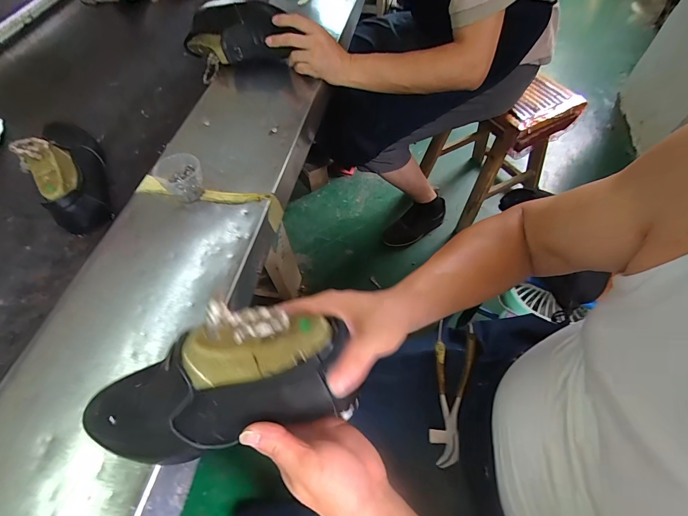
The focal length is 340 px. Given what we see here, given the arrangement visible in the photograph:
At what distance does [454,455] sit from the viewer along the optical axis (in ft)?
1.51

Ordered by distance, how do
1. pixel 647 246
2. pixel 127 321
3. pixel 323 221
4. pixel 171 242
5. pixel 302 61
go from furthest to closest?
pixel 323 221
pixel 302 61
pixel 171 242
pixel 127 321
pixel 647 246

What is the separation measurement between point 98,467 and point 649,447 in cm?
48.0

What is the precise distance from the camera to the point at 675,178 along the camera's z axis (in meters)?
0.24

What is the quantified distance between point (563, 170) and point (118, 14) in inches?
68.73

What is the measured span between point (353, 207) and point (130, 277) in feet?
3.37

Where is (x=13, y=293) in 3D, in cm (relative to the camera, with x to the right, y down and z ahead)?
(-49.2, 5.2, 50.3)

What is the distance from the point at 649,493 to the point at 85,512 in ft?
1.54

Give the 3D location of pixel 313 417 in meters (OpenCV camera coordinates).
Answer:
(-0.026, 0.135, 0.286)

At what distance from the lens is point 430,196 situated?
120.0 cm

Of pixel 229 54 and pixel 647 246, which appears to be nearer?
pixel 647 246

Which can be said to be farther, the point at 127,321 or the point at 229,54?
the point at 229,54

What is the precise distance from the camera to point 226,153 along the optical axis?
573 mm

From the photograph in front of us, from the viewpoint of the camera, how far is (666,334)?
8.95 inches

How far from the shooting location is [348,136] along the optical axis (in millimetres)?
935

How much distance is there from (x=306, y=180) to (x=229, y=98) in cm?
76.5

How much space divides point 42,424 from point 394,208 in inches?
47.19

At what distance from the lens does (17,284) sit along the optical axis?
50.9 centimetres

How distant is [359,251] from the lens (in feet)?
4.11

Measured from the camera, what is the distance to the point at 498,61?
2.517ft

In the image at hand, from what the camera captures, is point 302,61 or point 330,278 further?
point 330,278

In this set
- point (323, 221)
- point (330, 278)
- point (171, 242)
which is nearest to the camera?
point (171, 242)

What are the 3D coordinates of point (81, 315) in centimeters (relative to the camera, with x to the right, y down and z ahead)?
(-33.1, 7.2, 42.5)
